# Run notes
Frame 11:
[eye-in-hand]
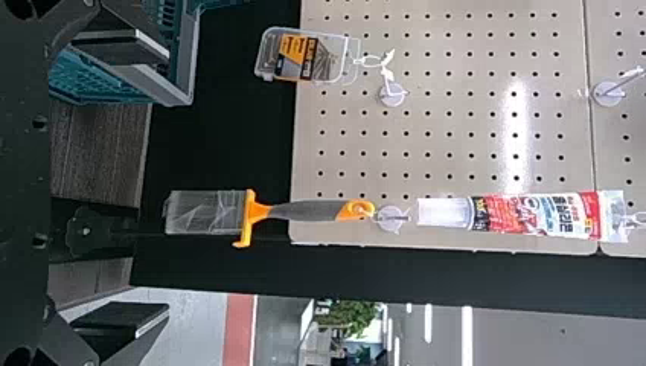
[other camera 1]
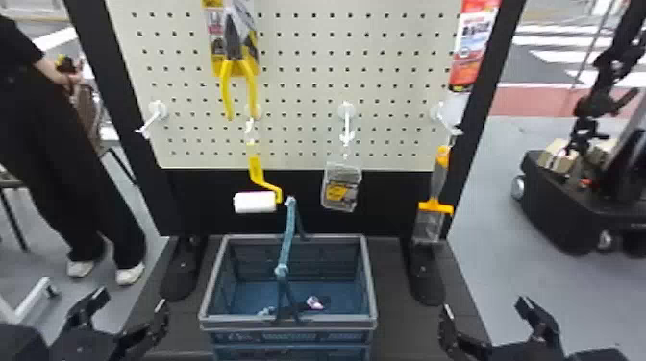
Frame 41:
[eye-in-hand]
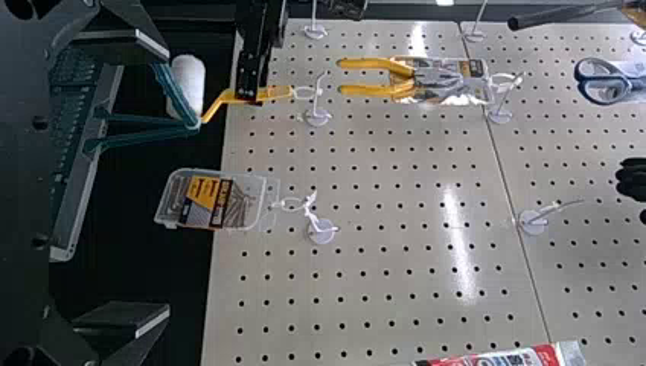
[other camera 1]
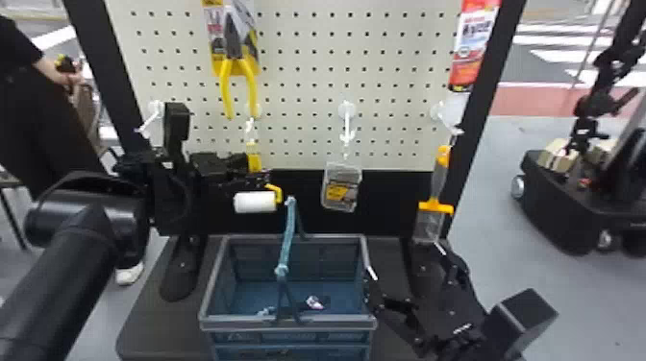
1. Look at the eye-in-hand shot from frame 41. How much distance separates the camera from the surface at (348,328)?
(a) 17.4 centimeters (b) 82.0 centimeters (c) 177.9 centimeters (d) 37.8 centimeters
d
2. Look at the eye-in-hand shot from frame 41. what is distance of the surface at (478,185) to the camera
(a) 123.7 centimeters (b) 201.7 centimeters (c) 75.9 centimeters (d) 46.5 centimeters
d
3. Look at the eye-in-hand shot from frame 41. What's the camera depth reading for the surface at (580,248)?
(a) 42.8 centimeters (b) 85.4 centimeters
a
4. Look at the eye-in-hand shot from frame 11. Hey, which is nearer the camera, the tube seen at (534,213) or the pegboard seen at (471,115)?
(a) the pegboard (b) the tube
b
